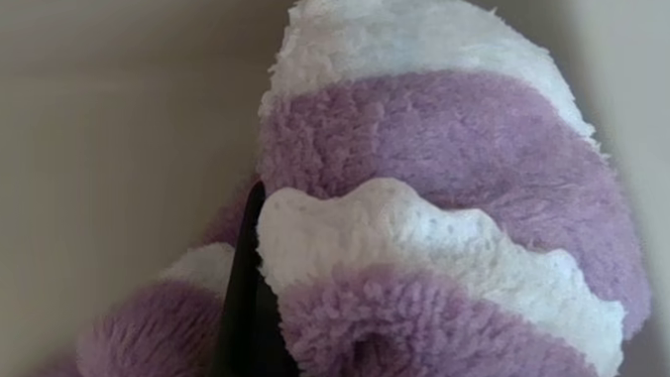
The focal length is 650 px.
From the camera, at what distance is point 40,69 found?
158mm

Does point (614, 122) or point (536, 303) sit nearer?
point (536, 303)

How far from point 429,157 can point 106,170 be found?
0.334ft

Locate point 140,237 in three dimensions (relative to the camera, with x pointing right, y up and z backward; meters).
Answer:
(-0.052, -0.013, -0.165)

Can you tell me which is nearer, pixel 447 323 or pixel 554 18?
pixel 447 323

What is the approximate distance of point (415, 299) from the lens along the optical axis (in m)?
0.08

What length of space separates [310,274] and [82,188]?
100 millimetres

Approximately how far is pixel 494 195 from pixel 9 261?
4.70 inches

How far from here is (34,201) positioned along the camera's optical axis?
0.16m

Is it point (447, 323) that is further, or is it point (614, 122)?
point (614, 122)

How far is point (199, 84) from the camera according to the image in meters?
0.18

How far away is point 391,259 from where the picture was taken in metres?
0.08

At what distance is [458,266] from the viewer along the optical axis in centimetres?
8.5

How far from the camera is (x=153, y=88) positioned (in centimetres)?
17.4

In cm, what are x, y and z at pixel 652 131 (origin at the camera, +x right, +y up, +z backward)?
(7.6, 1.4, -16.6)

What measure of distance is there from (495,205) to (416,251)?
0.02 metres

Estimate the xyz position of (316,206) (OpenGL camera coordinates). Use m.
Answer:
(-0.003, -0.003, -0.091)

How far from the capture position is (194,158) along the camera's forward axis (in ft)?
0.57

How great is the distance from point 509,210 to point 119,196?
0.356 ft

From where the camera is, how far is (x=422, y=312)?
8.1 centimetres
